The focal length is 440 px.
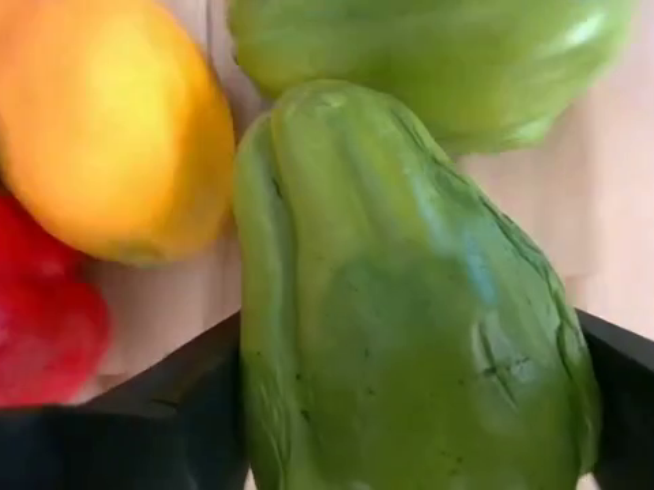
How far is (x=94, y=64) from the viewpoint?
0.11 metres

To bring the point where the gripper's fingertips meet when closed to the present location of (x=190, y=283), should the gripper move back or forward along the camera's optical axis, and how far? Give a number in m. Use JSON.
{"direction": "forward", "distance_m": 0.051}

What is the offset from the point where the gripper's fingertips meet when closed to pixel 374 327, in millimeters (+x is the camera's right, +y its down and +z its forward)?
(-15, -6, -35)

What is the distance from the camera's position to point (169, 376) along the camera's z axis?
7.1 centimetres

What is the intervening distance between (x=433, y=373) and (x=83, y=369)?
10.0 cm

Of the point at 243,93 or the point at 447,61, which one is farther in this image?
the point at 243,93

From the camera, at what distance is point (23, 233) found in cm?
11.5

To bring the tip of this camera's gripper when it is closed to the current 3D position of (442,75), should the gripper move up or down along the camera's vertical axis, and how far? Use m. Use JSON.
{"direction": "up", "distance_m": 0.061}

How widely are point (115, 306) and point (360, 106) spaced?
120mm

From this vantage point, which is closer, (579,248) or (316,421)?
(316,421)

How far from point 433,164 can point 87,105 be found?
0.08 meters

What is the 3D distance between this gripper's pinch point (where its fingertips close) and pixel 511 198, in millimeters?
69

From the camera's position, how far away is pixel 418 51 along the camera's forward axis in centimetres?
10.4

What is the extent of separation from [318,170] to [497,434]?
0.05m

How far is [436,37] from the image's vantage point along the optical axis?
0.10m

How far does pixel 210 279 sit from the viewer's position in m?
0.16

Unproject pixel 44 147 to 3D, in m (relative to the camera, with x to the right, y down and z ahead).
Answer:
(-0.067, -0.023, 0.114)

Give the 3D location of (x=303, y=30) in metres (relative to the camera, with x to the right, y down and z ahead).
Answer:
(-0.006, -0.054, 0.113)

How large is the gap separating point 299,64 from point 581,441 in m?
0.10

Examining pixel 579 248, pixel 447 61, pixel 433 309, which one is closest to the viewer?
pixel 433 309

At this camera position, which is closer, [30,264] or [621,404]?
[621,404]

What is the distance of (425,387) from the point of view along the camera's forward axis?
68 millimetres

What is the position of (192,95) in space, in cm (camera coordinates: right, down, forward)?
(-3.4, -3.8, 11.7)

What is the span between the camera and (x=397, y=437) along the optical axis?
6.8cm

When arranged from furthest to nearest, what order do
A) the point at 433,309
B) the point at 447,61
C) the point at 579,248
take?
the point at 579,248, the point at 447,61, the point at 433,309

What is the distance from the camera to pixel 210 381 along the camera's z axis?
0.235 feet

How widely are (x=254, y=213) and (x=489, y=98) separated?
6.6 centimetres
